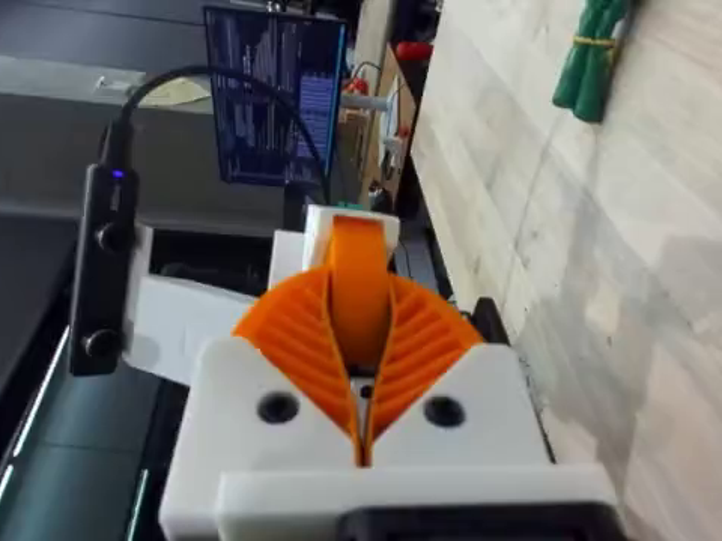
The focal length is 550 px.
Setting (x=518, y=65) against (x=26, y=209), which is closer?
(x=518, y=65)

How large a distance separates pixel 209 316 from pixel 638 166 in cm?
25.5

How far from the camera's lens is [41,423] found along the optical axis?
10.495 feet

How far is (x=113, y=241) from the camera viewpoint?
1.034 feet

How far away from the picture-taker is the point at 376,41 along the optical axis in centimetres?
193.9

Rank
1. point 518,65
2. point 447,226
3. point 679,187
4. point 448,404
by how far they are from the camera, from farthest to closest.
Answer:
point 447,226 → point 518,65 → point 679,187 → point 448,404

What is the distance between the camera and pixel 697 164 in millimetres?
270

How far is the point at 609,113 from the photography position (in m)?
0.35

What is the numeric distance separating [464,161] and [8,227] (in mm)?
3280

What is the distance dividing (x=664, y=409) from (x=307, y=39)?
1317mm

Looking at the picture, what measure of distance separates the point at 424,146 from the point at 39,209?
2.80 m

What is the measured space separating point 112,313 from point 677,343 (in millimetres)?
307

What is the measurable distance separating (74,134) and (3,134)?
346mm

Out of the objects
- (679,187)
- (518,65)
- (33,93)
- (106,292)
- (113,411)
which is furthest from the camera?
(113,411)

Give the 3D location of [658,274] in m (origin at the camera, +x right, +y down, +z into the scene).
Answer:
(0.155, 0.002, 0.292)

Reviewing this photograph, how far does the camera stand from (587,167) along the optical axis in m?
0.37

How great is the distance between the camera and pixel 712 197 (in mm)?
258

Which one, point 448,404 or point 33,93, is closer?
point 448,404

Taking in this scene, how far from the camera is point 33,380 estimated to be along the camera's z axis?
297.5 centimetres

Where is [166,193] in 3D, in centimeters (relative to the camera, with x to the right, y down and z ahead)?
(-107.9, -43.0, 300.8)

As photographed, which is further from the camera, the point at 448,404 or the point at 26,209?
the point at 26,209

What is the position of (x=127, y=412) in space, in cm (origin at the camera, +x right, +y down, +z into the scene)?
(-146.7, 89.2, 341.7)

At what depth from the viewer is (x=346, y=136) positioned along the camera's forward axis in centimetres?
218.3
